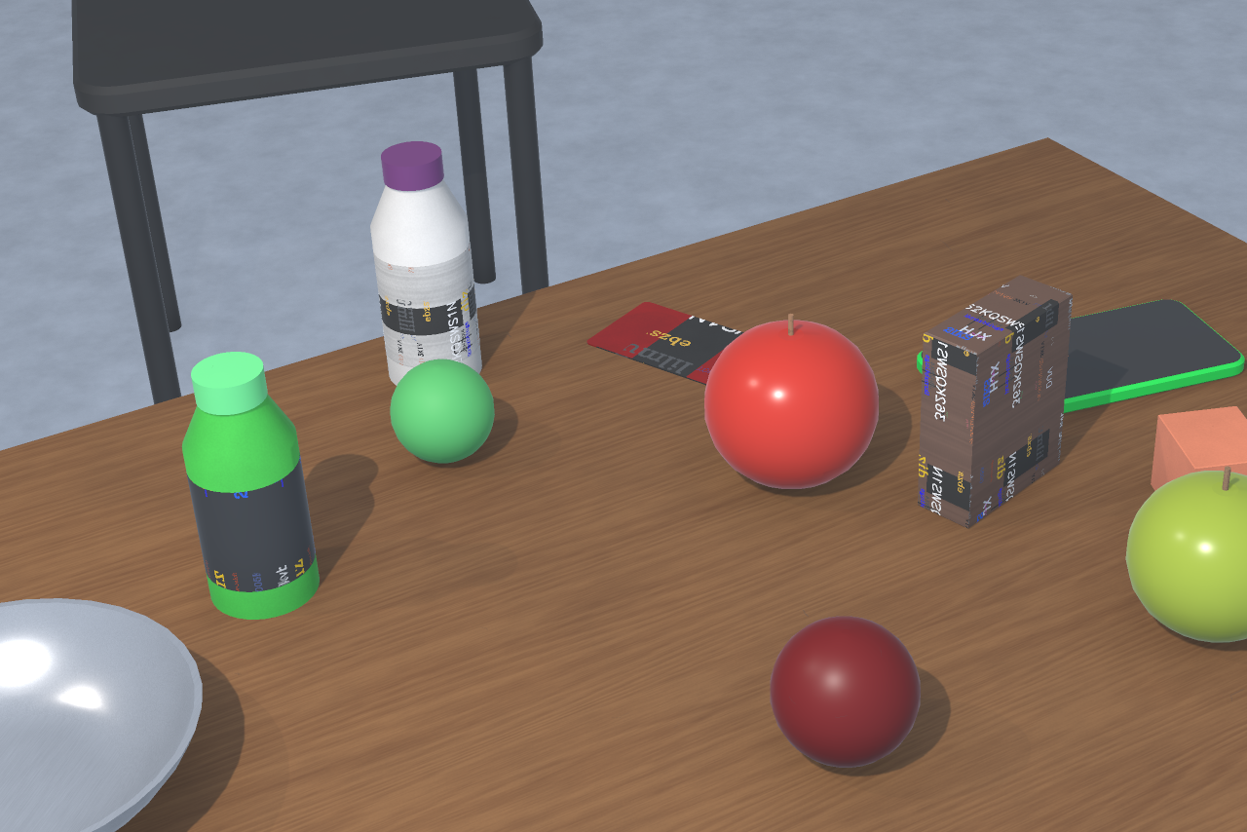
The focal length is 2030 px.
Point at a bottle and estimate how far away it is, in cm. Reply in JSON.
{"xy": [247, 492], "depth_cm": 85.0}
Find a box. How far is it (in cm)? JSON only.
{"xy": [993, 399], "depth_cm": 89.1}
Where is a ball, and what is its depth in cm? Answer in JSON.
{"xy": [442, 411], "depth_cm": 95.2}
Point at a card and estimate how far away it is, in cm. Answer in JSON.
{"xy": [666, 340], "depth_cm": 107.3}
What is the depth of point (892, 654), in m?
0.763
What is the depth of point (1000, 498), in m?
0.927
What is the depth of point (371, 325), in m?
2.385
